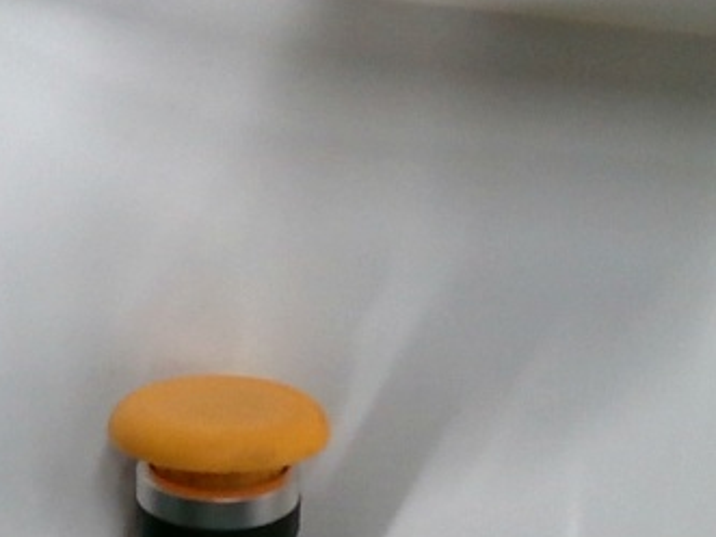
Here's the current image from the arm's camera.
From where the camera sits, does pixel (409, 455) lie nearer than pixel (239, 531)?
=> no
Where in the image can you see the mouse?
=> can't see any mouse
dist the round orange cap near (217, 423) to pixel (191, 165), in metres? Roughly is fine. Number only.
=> 0.04
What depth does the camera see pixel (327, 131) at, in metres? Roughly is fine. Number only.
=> 0.15
